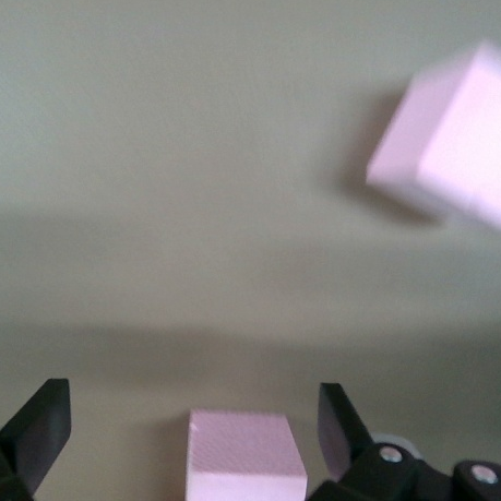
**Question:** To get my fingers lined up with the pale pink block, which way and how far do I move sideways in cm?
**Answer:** right 2.0 cm

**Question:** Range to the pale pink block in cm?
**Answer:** 21.0 cm

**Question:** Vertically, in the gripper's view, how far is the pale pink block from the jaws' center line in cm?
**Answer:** down 4.9 cm

